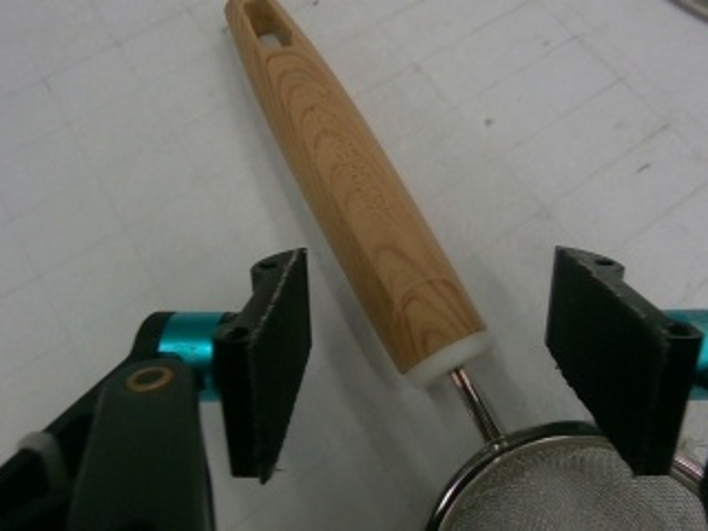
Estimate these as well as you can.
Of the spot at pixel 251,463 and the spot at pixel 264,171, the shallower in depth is the spot at pixel 251,463.
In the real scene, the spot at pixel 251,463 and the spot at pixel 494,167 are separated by 9.9 centimetres, point to point.
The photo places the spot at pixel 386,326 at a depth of 10.0 centimetres.
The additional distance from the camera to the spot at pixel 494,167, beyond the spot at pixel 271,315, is 5.9 centimetres.
